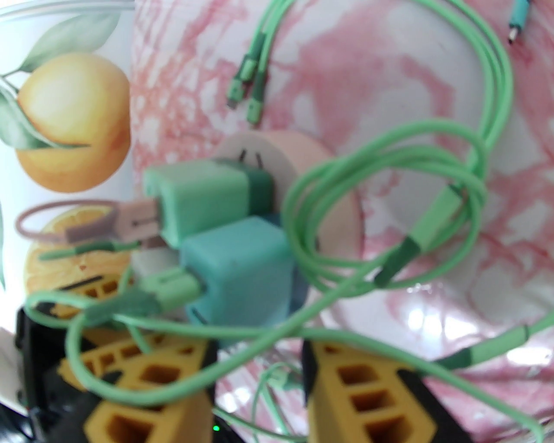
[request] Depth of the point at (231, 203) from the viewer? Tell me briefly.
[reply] The point at (231, 203) sits about 11.2 cm away.
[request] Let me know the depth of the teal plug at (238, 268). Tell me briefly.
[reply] Somewhere near 8.5 cm.
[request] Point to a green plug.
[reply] (203, 203)
